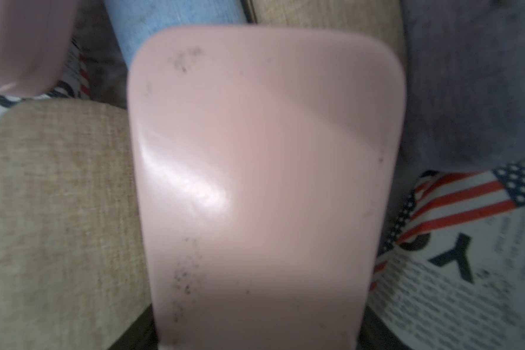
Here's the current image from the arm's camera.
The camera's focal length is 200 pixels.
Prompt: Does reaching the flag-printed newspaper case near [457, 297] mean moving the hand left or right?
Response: right

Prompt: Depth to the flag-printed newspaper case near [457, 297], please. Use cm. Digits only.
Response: 8.2

